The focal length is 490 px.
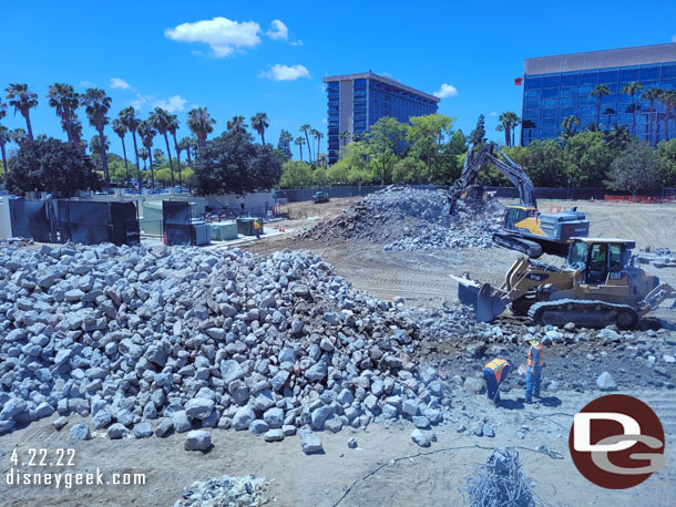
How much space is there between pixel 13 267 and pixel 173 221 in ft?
43.7

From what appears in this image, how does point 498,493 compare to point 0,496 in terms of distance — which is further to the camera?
point 0,496

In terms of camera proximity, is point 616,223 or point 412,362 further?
point 616,223

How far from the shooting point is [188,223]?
77.4 feet

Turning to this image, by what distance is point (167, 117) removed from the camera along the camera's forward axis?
2280 inches

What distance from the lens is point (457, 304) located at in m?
12.7

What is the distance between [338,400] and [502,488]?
3061 mm

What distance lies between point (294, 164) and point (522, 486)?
195ft

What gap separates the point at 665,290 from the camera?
11.0 meters

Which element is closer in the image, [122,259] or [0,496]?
[0,496]

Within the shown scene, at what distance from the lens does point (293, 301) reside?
9227 millimetres

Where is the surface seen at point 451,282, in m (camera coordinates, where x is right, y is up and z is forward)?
(3.80, -0.98, 16.45)

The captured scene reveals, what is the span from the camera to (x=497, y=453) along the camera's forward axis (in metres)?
4.84

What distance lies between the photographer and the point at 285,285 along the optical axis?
970 cm

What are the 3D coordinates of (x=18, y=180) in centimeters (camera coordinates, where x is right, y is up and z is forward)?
(-2533, 575, 3897)

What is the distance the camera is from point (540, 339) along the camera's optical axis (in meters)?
10.3

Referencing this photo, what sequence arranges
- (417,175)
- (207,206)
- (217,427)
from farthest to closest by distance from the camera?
(417,175) → (207,206) → (217,427)

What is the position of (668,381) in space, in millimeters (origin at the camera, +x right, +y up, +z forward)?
(5574, -2157, 8289)

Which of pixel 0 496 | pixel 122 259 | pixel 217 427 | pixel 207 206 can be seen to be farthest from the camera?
pixel 207 206

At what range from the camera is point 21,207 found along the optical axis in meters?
21.4

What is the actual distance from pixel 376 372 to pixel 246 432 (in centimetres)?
229

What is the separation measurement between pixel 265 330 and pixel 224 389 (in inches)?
52.4

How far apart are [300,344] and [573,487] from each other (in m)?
4.36
